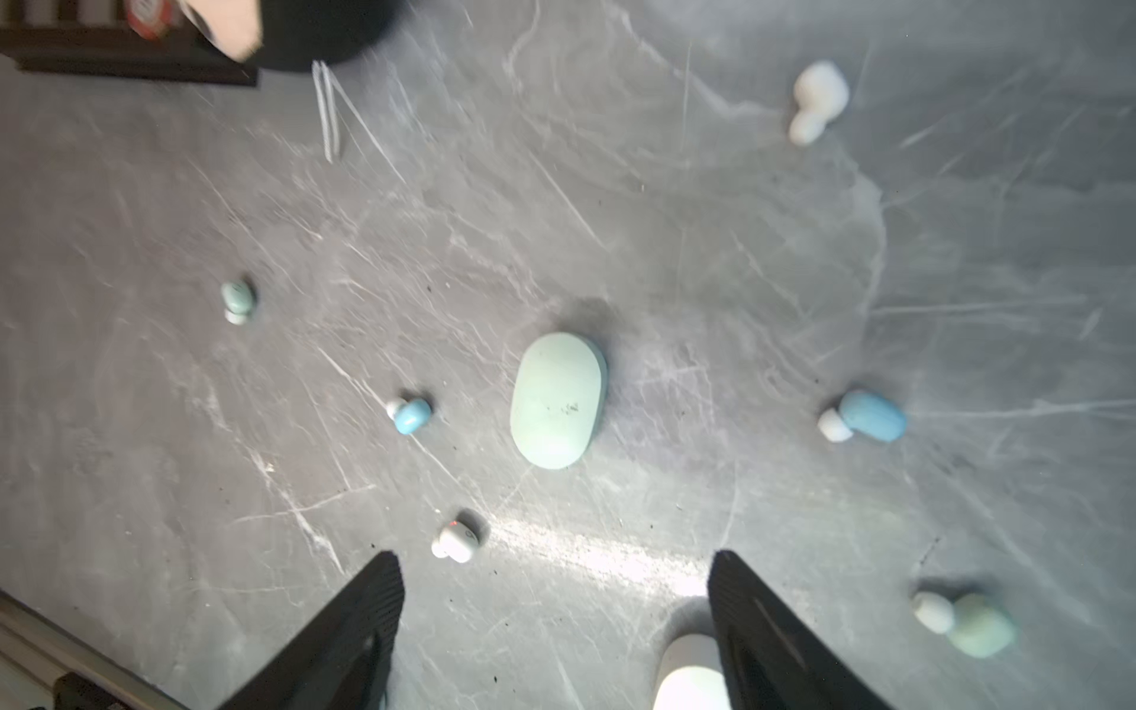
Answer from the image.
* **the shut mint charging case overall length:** 0.060 meters
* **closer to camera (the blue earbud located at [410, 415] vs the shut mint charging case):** the shut mint charging case
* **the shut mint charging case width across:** 0.042 meters
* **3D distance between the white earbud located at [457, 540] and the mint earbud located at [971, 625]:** 0.217 meters
